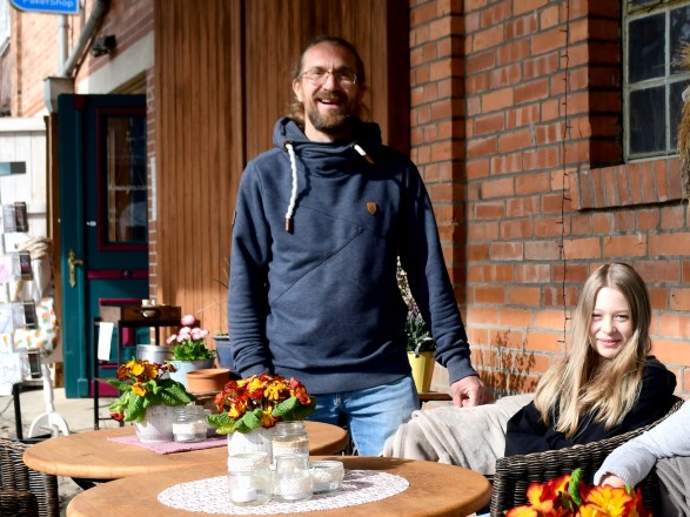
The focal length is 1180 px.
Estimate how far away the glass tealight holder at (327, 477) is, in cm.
251.6
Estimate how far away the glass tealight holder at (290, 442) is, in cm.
254.9
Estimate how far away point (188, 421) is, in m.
3.154
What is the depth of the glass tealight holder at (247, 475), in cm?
238.9
